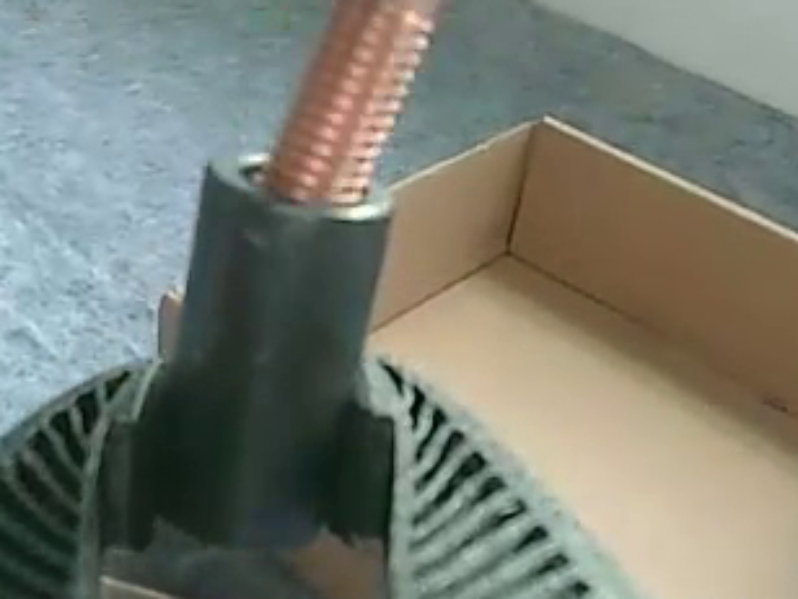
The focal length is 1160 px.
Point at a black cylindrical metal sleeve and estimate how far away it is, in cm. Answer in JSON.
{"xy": [252, 395], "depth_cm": 11.1}
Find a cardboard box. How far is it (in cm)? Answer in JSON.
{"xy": [775, 429], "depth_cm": 32.5}
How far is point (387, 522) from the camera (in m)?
0.11
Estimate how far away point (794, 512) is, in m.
0.30
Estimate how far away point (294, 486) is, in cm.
11.5
